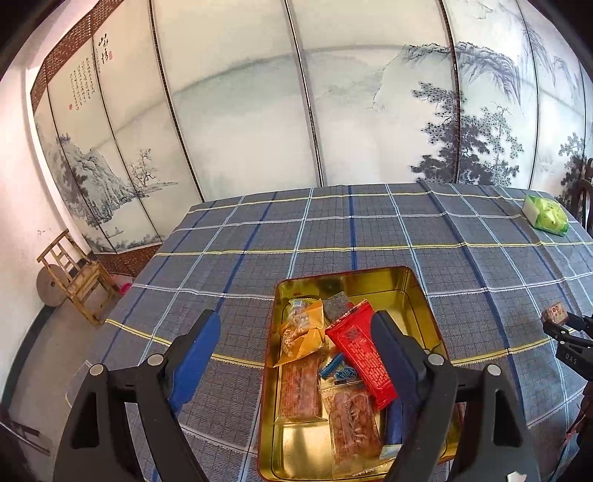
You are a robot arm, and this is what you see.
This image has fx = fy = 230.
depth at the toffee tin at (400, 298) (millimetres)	281
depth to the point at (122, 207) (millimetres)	1020
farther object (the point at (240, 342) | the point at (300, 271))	point at (300, 271)
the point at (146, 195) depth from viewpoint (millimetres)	954
